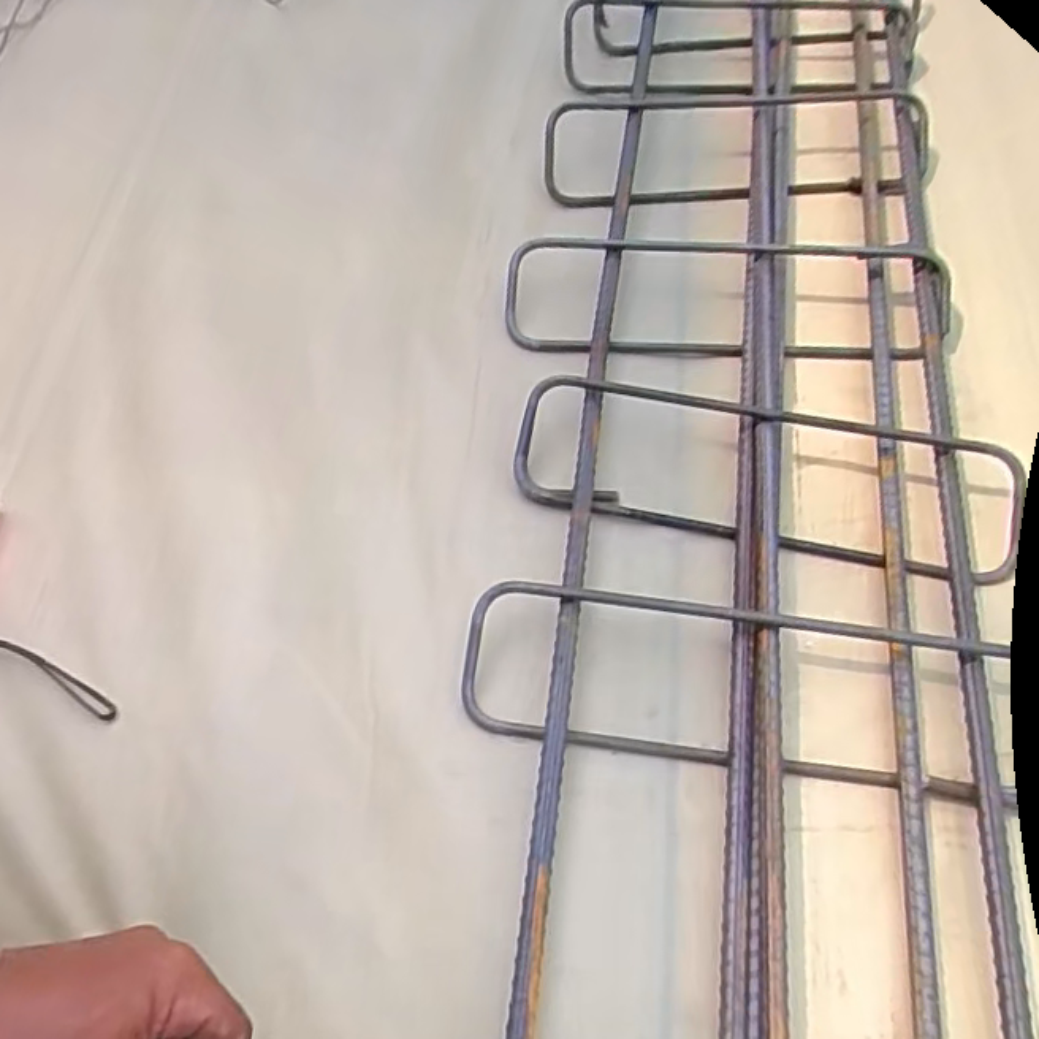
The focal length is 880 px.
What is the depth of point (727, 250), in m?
0.592
